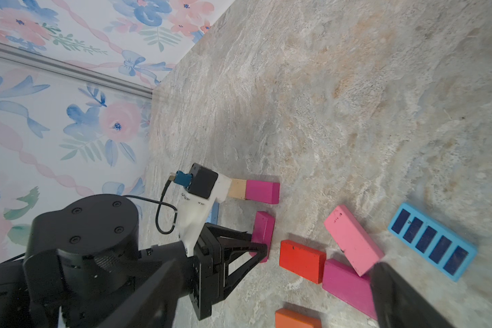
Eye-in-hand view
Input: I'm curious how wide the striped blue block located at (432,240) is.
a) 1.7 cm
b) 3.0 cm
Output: b
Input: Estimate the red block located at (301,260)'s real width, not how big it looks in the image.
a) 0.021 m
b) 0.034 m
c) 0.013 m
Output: b
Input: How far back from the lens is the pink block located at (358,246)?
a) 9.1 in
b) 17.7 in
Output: a
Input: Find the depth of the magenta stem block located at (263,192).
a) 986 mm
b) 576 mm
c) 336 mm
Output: c
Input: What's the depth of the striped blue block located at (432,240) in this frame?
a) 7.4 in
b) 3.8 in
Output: a
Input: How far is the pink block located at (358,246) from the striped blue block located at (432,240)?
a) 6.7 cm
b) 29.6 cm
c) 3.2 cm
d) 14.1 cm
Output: a
